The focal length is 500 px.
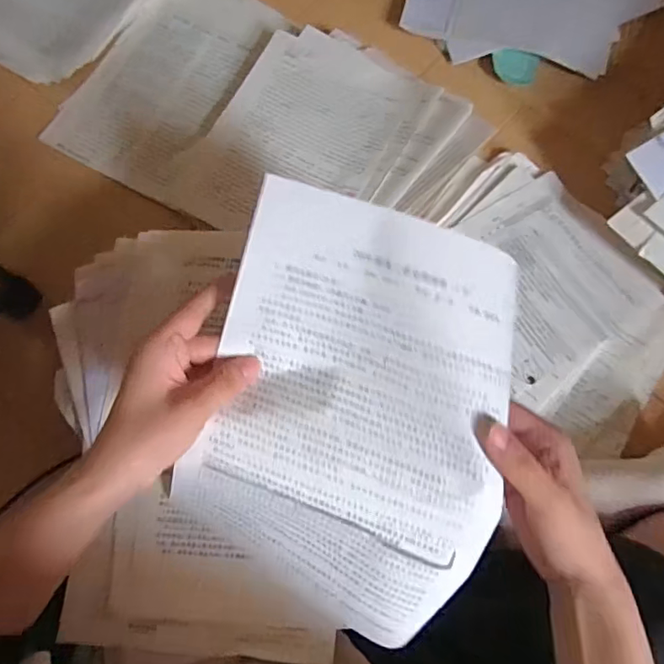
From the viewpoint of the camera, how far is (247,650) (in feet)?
1.182

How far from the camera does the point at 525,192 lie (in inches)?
24.04

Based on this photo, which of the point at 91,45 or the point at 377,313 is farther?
the point at 91,45

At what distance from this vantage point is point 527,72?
0.634 meters

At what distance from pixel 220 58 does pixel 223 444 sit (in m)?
0.541

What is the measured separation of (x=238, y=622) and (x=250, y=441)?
15.1cm

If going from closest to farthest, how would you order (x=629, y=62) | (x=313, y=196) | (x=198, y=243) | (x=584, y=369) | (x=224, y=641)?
(x=313, y=196) → (x=224, y=641) → (x=198, y=243) → (x=584, y=369) → (x=629, y=62)

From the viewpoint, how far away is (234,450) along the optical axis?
301mm

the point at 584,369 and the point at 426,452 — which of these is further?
the point at 584,369

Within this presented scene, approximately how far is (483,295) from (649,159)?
0.351 metres

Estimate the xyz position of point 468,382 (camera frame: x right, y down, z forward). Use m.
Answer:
(0.077, 0.028, 0.303)

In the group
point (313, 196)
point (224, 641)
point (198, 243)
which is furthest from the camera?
point (198, 243)

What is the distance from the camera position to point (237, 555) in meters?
0.370

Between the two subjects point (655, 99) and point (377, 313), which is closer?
point (377, 313)

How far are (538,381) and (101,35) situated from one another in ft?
2.251

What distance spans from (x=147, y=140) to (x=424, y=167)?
33.1 cm

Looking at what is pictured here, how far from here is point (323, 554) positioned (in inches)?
13.21

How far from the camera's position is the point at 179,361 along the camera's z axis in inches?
11.42

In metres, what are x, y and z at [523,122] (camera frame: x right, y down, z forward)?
(0.235, -0.262, 0.643)

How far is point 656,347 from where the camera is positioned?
1.928ft

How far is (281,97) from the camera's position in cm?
58.7

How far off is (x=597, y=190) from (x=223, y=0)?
535 millimetres

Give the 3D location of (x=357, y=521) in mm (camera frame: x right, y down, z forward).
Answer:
(14, 114, 316)
